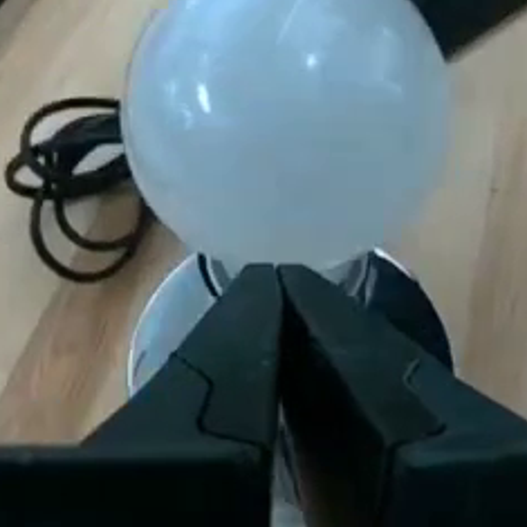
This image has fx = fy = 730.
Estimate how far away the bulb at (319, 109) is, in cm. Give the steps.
Real size ≈ 5.7 cm
Edge pixels: (125, 100), (447, 116)
Size in pixels = √((447 − 125)² + (116 − 100)²) = 322 px
Depth = focal length × real size ÷ size in pixels = 730 × 5.7 ÷ 322 = 12.9 cm
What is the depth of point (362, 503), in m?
0.066
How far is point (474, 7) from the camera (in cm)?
15.8
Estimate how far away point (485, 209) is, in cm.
25.8
